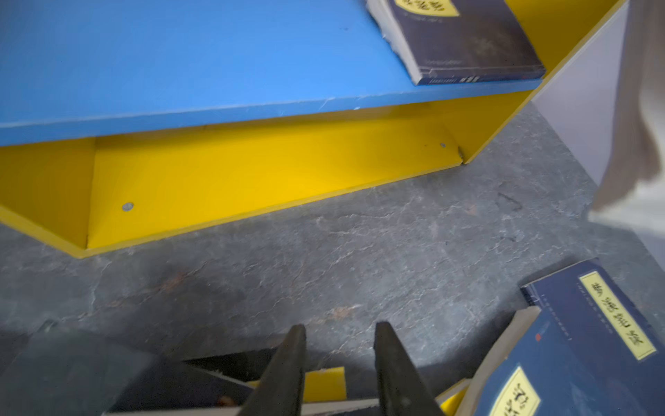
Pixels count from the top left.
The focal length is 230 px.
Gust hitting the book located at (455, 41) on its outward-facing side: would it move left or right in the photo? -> Left
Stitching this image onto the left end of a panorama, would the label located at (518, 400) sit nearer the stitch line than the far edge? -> Yes
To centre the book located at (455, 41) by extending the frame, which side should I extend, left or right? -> Right
